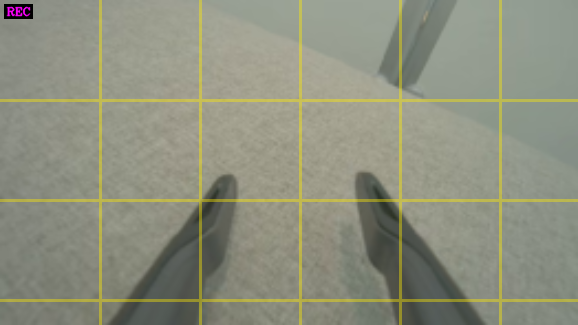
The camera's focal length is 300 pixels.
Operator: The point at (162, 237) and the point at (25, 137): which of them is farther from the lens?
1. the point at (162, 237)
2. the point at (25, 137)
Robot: 2
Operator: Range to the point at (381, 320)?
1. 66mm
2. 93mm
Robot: 2
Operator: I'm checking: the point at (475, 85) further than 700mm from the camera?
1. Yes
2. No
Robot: 2
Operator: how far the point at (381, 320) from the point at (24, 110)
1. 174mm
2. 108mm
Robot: 1
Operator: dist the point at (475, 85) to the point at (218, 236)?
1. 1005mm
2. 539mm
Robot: 2
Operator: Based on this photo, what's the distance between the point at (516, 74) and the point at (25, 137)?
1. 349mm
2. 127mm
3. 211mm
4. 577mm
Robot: 4
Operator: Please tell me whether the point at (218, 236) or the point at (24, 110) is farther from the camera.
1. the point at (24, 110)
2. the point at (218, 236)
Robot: 1
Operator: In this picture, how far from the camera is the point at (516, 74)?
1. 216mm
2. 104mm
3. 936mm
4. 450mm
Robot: 4
